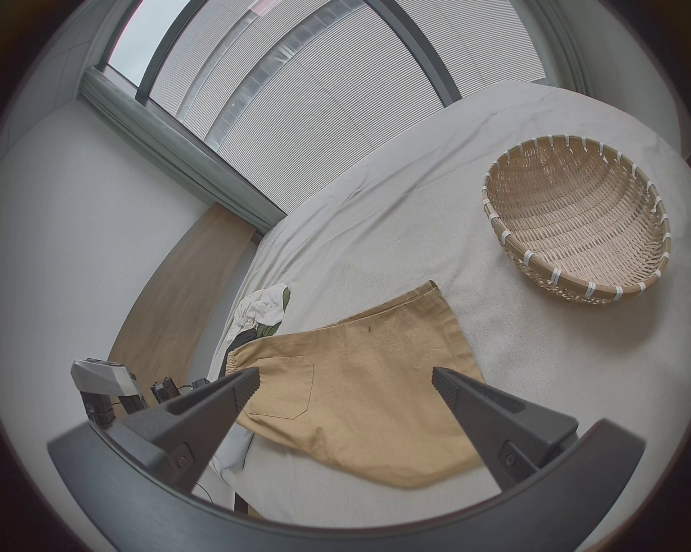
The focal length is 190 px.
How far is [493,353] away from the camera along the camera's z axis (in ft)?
0.563

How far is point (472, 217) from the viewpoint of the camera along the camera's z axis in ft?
0.940

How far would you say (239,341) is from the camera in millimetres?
559

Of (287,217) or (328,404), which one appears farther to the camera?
(287,217)

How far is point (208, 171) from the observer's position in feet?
3.203

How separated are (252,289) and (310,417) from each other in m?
0.732

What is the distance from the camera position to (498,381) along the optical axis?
15.2 cm

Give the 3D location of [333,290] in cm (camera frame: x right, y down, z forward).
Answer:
(-2.9, 3.4, 44.8)

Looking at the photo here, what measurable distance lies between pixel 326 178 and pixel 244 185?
0.585 meters

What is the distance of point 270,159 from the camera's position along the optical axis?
3.541 ft

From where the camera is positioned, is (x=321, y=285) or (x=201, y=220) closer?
(x=321, y=285)

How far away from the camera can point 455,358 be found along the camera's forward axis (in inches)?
7.77

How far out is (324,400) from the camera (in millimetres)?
282

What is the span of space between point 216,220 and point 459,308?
1487 mm

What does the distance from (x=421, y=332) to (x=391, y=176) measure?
0.527 metres

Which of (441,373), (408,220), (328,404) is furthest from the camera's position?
(408,220)

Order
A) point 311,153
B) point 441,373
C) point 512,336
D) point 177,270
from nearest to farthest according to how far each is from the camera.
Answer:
point 441,373 → point 512,336 → point 177,270 → point 311,153

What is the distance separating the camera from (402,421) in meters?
0.193

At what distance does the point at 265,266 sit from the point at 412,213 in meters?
0.774

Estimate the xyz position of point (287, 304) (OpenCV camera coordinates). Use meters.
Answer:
(-0.178, 0.087, 0.563)

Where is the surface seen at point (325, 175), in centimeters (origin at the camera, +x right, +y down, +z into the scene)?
(-13.2, -67.9, 115.2)

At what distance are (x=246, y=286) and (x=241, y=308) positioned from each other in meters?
0.362

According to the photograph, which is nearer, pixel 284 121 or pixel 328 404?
pixel 328 404
